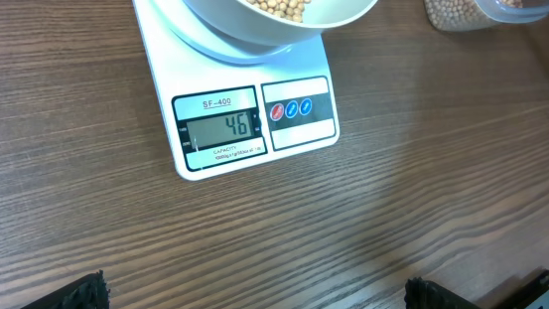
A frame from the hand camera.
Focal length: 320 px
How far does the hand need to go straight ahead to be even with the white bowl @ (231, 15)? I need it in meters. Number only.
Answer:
0.14
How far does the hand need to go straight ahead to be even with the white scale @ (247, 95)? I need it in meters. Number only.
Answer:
0.19
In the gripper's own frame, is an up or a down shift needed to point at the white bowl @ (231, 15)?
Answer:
up
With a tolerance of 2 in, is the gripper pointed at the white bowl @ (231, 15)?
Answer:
No
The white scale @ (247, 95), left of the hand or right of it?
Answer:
left
